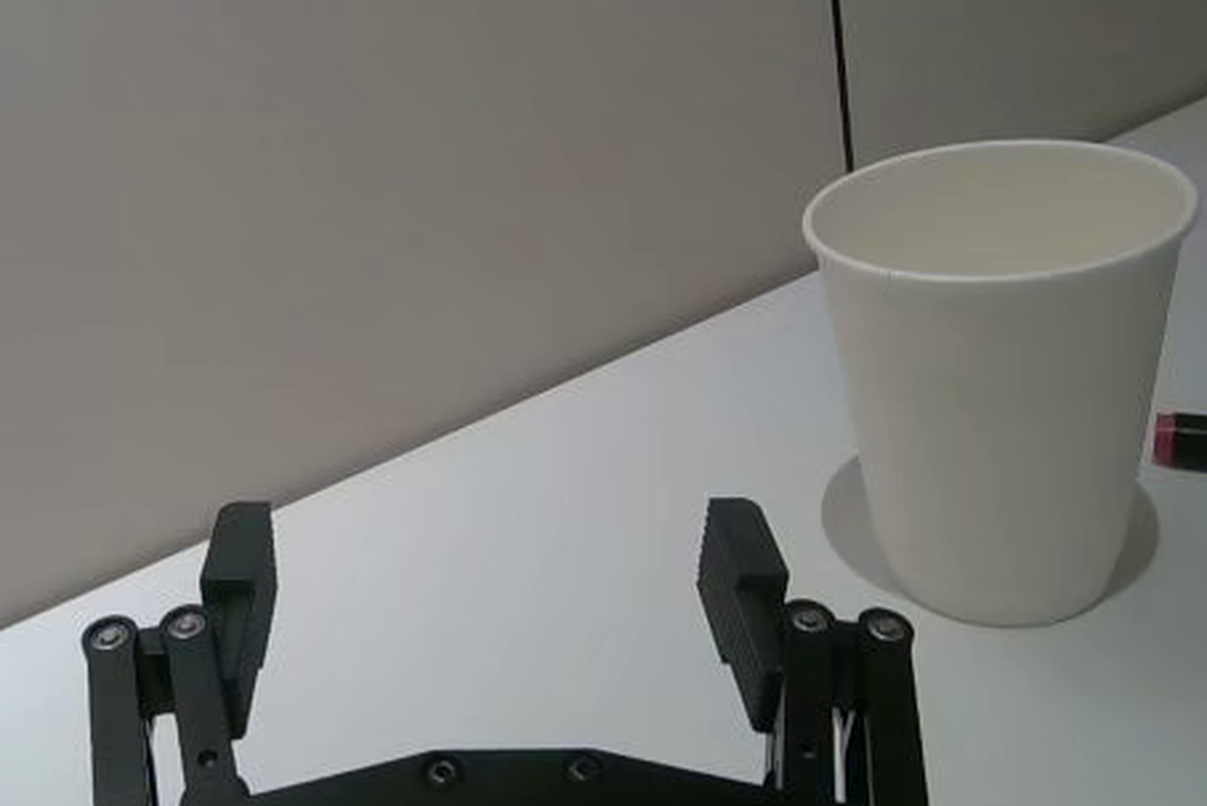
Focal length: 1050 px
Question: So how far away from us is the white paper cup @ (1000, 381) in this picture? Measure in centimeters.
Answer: It's about 23.9 centimeters away.

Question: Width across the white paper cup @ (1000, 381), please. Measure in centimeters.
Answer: Best guess: 7.6 centimeters.

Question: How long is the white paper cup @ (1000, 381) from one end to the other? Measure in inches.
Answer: Roughly 5.2 inches.

